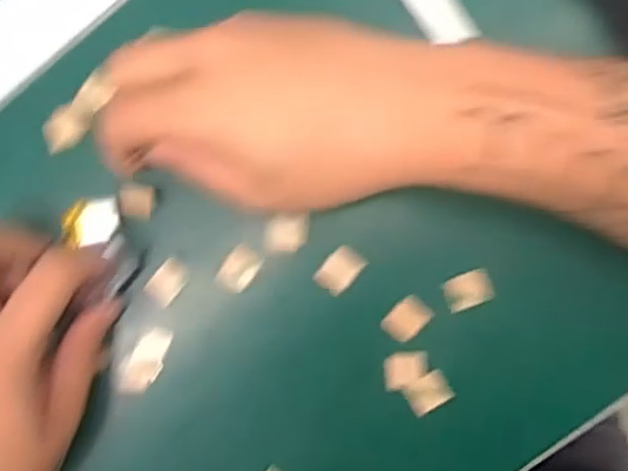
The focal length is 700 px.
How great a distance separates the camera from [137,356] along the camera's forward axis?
347 mm

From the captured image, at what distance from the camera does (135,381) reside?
0.35 m

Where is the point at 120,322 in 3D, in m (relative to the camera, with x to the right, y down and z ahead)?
(-0.099, 0.044, 0.352)

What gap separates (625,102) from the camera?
0.886 ft

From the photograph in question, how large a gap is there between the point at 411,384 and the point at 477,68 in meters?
0.15

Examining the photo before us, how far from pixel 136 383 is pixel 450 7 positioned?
0.780ft

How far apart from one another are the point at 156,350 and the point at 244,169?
121 millimetres

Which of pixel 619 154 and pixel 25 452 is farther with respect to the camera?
pixel 25 452

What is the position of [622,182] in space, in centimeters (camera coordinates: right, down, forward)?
(11.1, -1.9, 27.0)

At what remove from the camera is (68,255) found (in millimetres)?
300

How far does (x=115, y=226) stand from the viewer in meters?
0.34

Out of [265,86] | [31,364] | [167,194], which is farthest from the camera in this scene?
[167,194]

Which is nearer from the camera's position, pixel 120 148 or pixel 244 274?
pixel 120 148

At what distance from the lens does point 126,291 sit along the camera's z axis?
347 millimetres

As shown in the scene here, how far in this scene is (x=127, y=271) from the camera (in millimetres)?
342

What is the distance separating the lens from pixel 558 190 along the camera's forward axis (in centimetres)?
27.2

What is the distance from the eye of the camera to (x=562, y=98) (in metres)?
0.27

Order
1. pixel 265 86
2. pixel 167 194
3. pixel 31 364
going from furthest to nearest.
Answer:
pixel 167 194 → pixel 31 364 → pixel 265 86

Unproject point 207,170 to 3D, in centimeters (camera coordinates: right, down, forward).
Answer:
(-4.4, -2.6, 28.5)

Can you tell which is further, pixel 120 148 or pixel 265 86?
pixel 120 148

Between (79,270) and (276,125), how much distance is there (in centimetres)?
11.2

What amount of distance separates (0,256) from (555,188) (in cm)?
23.6

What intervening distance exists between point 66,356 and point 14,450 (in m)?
0.05
